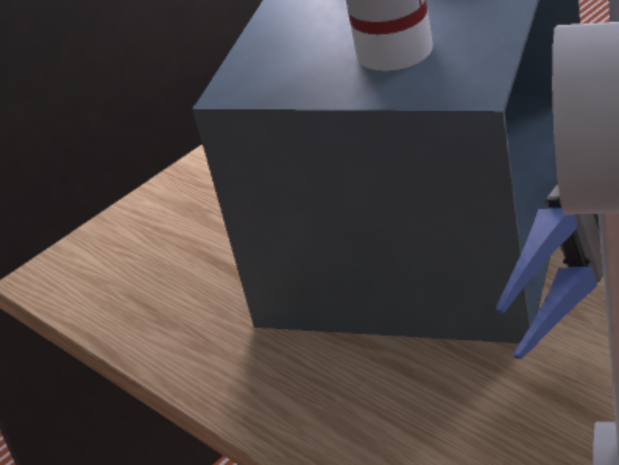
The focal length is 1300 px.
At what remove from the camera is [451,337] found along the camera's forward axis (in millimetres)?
1348

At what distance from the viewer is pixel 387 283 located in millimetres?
1326

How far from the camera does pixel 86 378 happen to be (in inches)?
75.19

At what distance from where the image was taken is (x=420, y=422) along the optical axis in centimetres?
126.8

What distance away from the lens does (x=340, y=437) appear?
1.272m

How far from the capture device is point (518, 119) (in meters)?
1.633

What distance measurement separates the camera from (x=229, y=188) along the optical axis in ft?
4.284

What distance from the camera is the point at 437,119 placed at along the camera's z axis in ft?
3.867

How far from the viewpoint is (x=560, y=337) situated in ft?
4.333
